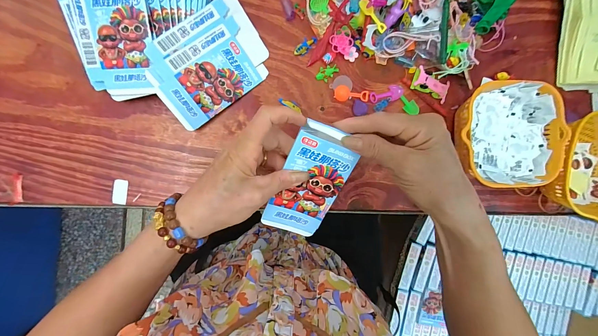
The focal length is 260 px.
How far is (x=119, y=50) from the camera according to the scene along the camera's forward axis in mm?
307

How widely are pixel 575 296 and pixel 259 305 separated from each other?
2.277 ft

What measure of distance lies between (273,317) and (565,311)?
2.433 feet

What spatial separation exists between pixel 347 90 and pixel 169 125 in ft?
0.809

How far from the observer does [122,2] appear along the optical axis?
11.52 inches

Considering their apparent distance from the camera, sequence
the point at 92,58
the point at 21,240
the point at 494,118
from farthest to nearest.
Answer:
the point at 21,240, the point at 494,118, the point at 92,58

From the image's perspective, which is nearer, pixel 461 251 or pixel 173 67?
pixel 461 251

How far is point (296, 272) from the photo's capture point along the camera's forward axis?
30.9 cm

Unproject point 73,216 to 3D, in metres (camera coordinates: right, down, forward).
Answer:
(-0.801, 0.173, 0.933)

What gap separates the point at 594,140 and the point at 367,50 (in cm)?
39.6

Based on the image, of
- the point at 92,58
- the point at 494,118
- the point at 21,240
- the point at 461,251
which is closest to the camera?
the point at 461,251

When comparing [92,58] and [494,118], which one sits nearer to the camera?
[92,58]

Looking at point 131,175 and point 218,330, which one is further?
point 131,175

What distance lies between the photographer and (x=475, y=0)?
37.5cm

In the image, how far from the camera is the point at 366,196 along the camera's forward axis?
38.5 cm

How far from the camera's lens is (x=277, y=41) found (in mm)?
363

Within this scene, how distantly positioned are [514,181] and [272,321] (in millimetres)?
350

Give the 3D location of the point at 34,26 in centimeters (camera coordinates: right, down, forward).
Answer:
(-33.0, -17.7, 32.9)

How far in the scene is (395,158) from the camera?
22.2 cm

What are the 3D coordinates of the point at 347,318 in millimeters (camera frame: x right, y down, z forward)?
(41, 127, 223)

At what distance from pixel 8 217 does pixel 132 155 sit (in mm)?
669

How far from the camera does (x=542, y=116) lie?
361mm

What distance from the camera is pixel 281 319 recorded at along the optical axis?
0.223 m
